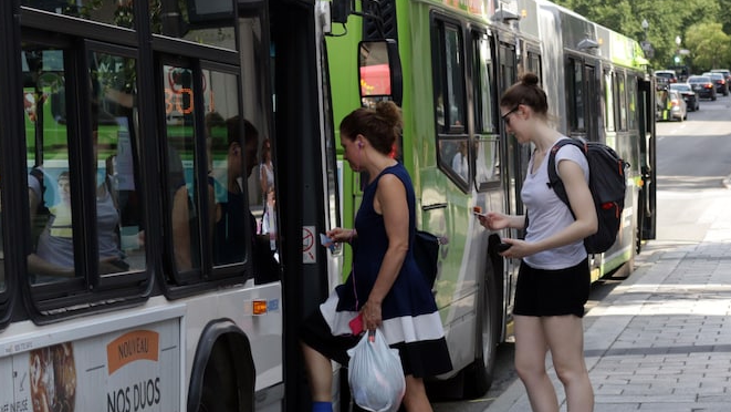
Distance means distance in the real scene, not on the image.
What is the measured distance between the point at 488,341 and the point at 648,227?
46.0ft

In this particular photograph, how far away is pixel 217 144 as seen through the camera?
636 centimetres

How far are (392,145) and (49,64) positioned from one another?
2691 millimetres

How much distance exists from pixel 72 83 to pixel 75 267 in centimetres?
55

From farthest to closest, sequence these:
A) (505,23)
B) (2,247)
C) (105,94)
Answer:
(505,23) → (105,94) → (2,247)

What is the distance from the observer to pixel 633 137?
21.6 m

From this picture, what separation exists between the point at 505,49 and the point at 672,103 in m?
58.4

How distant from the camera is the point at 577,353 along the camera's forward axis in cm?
769

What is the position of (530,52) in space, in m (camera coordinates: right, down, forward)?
(1.41, -1.31, 14.20)

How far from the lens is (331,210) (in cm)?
826

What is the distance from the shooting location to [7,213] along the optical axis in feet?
14.8

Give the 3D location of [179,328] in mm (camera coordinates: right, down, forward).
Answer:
(-652, 429, 5870)

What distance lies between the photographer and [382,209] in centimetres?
721

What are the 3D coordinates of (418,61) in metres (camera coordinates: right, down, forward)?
(0.32, -0.87, 9.97)

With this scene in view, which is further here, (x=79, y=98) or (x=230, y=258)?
(x=230, y=258)

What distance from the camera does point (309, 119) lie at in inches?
322

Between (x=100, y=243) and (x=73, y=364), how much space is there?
450 millimetres

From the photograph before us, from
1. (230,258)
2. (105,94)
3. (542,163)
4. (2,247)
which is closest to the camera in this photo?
(2,247)

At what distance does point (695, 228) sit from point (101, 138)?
970 inches

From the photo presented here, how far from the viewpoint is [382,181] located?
7.18 metres

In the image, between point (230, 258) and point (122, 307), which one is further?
point (230, 258)

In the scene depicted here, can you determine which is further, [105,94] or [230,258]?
[230,258]

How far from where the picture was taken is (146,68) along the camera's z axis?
563cm
